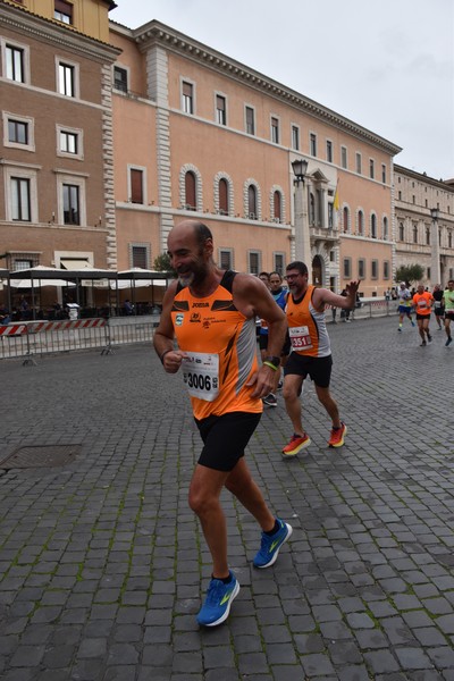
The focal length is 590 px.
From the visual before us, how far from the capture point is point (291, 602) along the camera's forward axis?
3.05 meters

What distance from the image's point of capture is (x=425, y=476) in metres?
5.04

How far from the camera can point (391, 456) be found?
18.6 ft

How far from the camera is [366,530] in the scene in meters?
3.93

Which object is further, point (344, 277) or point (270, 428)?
point (344, 277)

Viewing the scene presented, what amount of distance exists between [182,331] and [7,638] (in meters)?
1.71

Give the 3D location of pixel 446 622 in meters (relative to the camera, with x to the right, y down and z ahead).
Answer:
(1.05, 1.34, 2.81)

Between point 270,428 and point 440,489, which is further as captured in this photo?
point 270,428

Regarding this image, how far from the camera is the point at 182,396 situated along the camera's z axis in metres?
9.54

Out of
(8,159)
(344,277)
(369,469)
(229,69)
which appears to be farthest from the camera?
(344,277)

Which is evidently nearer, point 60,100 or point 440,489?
point 440,489

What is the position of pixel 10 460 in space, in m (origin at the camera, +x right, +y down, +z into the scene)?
(-2.17, 1.20, 5.92)

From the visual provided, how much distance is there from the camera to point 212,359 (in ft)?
10.2

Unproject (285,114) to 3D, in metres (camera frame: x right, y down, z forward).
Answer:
(4.60, -17.83, 46.47)

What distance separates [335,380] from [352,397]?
177 centimetres

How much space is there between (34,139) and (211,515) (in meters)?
28.8

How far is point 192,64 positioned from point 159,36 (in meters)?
3.25

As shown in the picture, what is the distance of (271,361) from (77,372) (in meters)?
10.7

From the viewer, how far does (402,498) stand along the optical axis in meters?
4.50

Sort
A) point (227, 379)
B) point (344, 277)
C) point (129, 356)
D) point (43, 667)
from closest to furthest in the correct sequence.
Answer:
point (43, 667)
point (227, 379)
point (129, 356)
point (344, 277)

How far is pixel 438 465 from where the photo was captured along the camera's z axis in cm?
531

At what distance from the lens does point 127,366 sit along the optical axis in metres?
14.5

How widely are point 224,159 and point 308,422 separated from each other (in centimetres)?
3555
